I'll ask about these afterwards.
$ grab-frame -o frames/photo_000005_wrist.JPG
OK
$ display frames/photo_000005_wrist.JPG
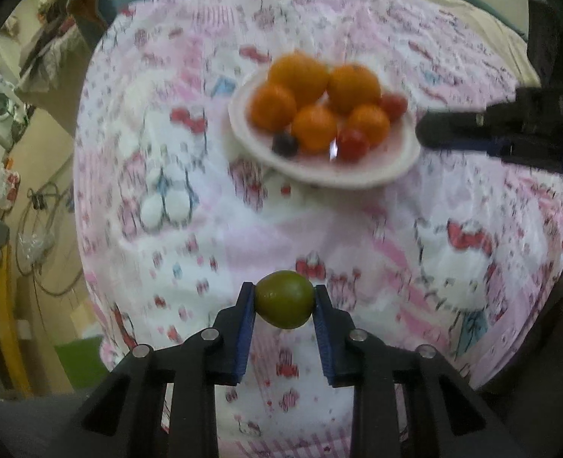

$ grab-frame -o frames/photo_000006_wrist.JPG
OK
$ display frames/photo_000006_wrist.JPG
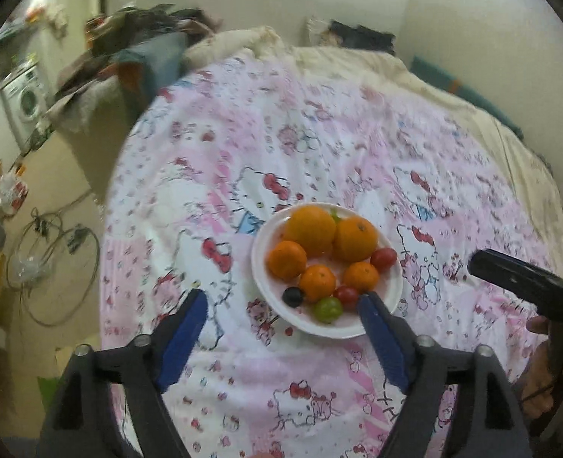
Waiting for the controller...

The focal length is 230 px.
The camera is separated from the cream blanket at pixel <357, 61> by 97.4 cm.
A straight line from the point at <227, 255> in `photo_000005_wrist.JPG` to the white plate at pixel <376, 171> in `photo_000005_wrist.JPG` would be 14.2 cm long.
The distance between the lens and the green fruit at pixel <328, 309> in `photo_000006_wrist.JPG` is 23.5 cm.
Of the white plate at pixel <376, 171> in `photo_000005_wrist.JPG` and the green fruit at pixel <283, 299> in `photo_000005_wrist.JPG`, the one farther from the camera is the white plate.
